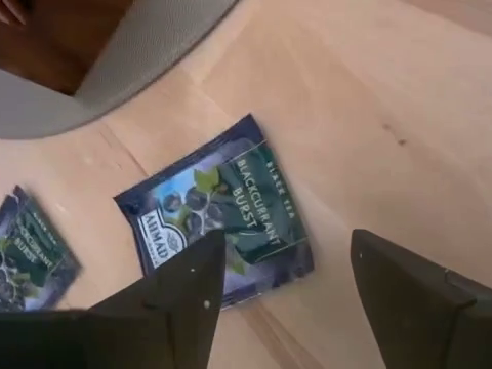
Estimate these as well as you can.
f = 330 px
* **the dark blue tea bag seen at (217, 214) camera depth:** 139 millimeters.
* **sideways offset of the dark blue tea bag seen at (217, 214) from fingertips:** 28 millimeters to the left.
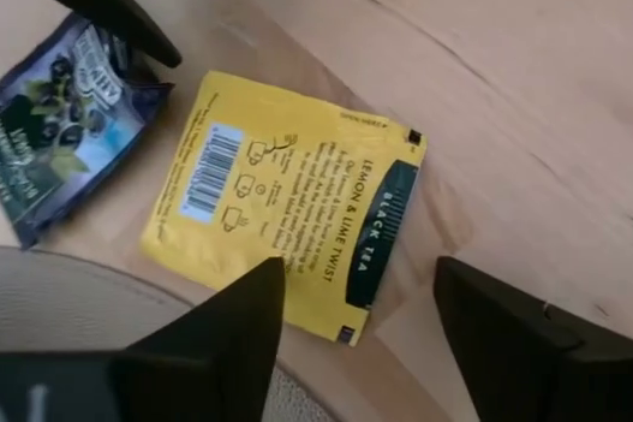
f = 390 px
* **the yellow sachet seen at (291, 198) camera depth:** 111 millimeters.
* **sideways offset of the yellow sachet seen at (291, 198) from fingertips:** 20 millimeters to the left.
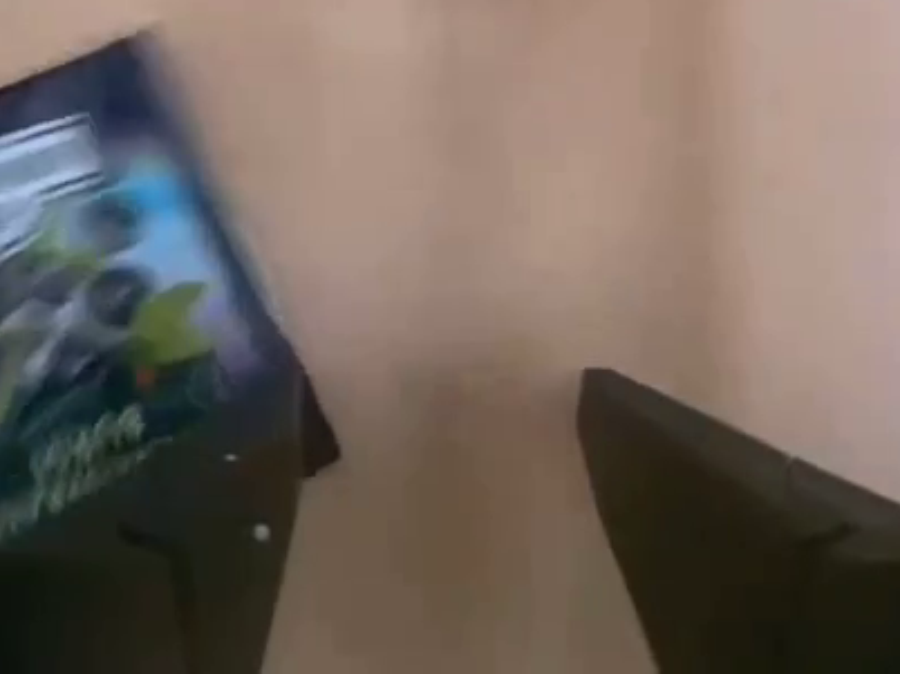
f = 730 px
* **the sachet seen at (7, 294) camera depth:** 116 millimeters.
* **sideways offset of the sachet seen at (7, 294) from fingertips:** 70 millimeters to the left.
